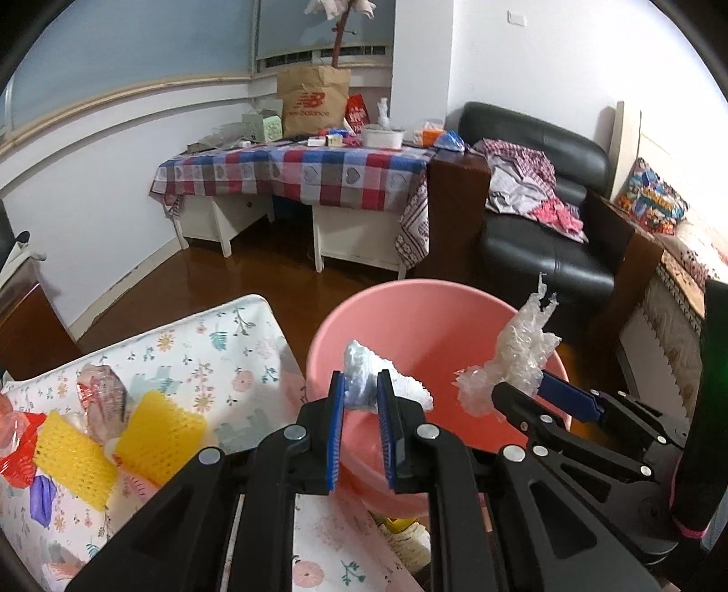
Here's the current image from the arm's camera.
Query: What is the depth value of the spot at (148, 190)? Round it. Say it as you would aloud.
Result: forty-one inches
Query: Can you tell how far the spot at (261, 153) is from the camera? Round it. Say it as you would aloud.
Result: thirty-five inches
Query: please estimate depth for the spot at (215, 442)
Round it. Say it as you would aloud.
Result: seven inches
